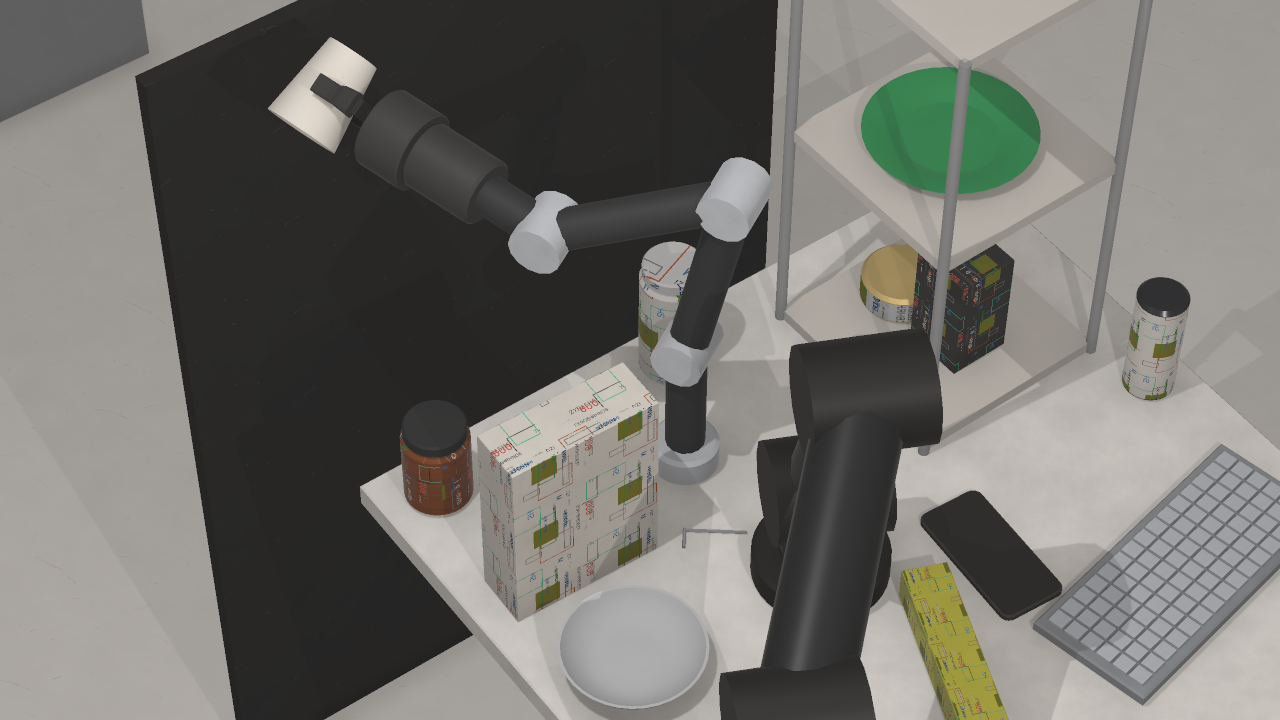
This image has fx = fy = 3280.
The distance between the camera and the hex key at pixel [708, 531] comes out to 3.2 metres.
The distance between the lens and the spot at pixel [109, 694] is 4.1 metres.
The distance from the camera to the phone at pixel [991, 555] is 3.2 metres.
